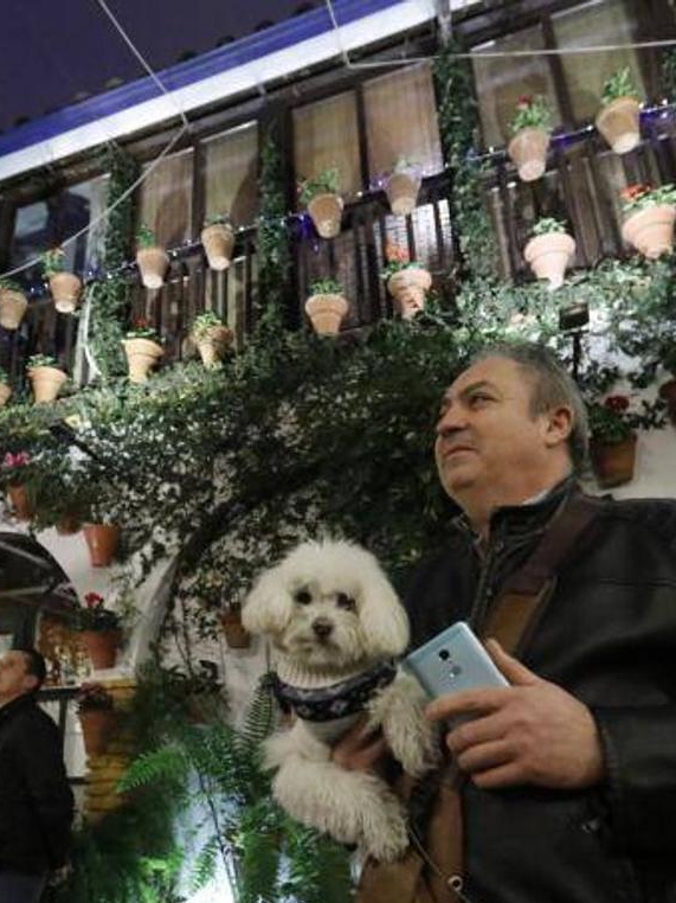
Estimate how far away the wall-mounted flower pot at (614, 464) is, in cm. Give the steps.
Opposite edges: (614, 438), (614, 488)
Physical span ≈ 27.9 cm
Apparent span = 488 - 438 = 50 px
Focal length ≈ 720 px
Distance = focal length × physical span / apparent span = 720 × 27.9 / 50 = 401.8 cm
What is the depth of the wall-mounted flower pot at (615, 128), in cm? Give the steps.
Opposite edges: (619, 95), (619, 155)
Physical span ≈ 40.0 cm
Apparent span = 155 - 95 = 60 px
Distance = focal length × physical span / apparent span = 720 × 40.0 / 60 = 480.0 cm
